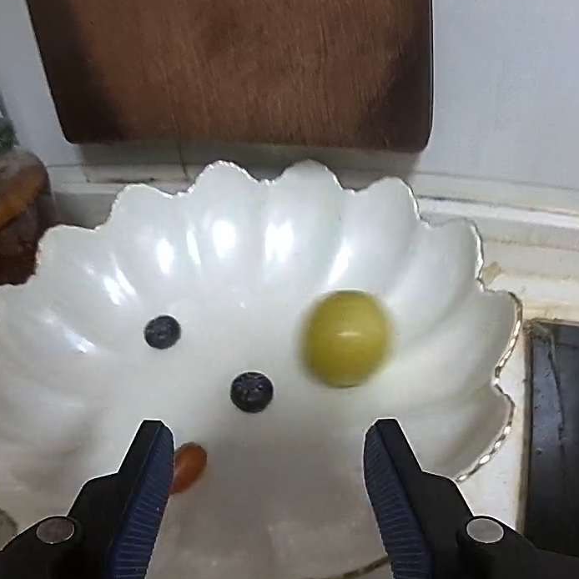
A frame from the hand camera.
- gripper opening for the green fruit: 4.3 cm
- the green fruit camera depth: 23.8 cm
